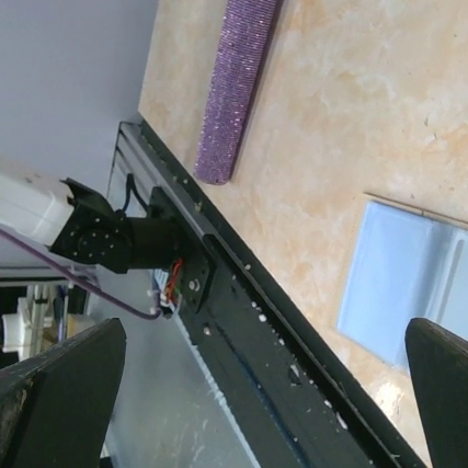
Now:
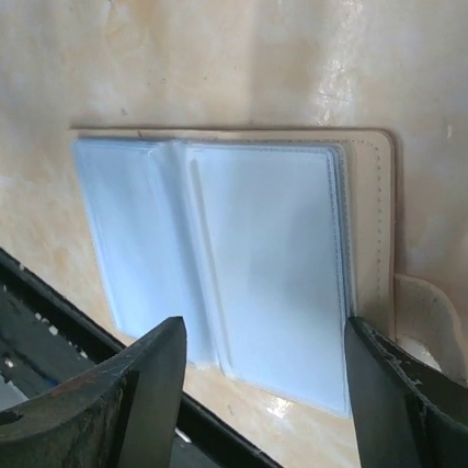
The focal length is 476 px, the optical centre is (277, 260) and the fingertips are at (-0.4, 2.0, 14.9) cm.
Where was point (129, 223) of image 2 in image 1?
[389, 264]
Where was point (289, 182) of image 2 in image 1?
out of view
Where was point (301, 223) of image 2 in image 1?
out of view
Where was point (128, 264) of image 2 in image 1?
[371, 290]
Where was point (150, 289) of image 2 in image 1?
[379, 311]
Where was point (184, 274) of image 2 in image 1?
[414, 309]
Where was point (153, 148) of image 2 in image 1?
[433, 224]
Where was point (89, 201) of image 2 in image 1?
[360, 241]
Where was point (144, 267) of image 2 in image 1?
[382, 296]
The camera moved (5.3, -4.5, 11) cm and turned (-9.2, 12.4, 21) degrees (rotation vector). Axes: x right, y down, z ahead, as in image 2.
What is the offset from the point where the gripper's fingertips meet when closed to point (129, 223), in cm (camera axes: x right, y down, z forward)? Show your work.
Same point in image 1: (389, 264)
Lens distortion: small
Corrected for the turn = (389, 264) rotated by (9.2, -12.4, -21) degrees = (267, 168)
Disparity in x = 267 − 129 = 138 px
Pixels from centre = 267 − 277 = -10 px
Depth = (focal length × move right − pixels from centre × move ahead) ÷ disparity = (476 × 5.3 − (-10) × 11) ÷ 138 = (2522.8 − (-110)) ÷ 138 = 2632.8 ÷ 138 = 19.1 cm
Right of the camera = (x − centre x) × depth ÷ focal length = (129 − 277) × 19.1 ÷ 476 = -5.9 cm
Down from the camera = (y − centre y) × depth ÷ focal length = (223 − 260) × 19.1 ÷ 476 = -1.5 cm
From the fingertips = (right, down, depth) − fingertips = (-5.9, -1.5, 19.1) − (-0.4, 2.0, 14.9) = (-5.5, -3.5, 4.2) cm
Between the fingers? no
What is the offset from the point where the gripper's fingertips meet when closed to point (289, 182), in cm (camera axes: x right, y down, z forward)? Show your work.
Same point in image 1: out of view, so can't triangulate
Estimated depth ≈ 14.1 cm
Right of the camera = (x − centre x) × depth ÷ focal length = (289 − 277) × 14.1 ÷ 476 = 0.4 cm
Down from the camera = (y − centre y) × depth ÷ focal length = (182 − 260) × 14.1 ÷ 476 = -2.3 cm
From the fingertips = (right, down, depth) − fingertips = (0.4, -2.3, 14.1) − (-0.4, 2.0, 14.9) = (0.8, -4.3, -0.8) cm
Between the fingers? no
